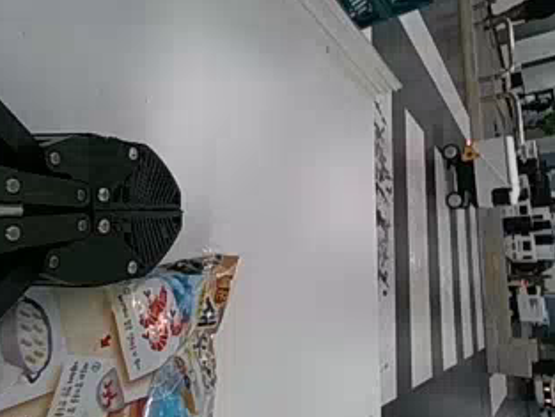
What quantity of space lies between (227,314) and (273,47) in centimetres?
25.3

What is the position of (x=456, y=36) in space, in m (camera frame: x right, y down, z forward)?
(2.825, -2.716, 5.872)

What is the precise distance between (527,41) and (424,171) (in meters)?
12.460

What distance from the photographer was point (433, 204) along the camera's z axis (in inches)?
147.50

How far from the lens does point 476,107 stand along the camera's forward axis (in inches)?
242.92

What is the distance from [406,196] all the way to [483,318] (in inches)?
140.78

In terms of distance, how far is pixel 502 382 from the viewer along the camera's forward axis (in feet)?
21.302

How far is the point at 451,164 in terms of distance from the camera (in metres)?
4.577

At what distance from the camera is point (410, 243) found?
303.9 cm

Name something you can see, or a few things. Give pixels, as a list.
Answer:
- snack bag (153, 322)

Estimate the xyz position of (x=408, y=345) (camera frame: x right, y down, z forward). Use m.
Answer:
(0.974, 1.013, 2.794)

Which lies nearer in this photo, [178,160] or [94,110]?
[94,110]

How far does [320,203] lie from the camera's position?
16.43 inches

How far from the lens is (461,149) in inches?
162.21

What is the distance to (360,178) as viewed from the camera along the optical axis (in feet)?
1.668

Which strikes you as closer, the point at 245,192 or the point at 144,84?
the point at 144,84

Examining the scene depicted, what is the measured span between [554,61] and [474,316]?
12833mm

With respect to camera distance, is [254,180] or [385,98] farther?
[385,98]
